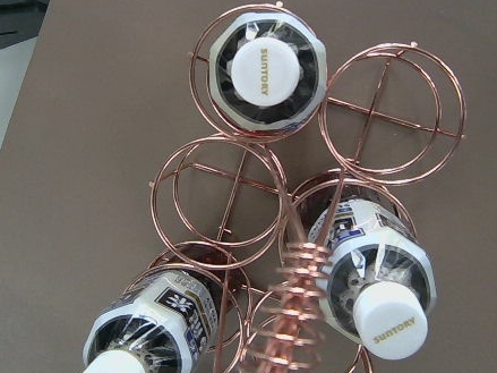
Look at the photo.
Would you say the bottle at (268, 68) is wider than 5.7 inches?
no
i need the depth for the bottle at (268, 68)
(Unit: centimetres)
approximately 25.8 centimetres
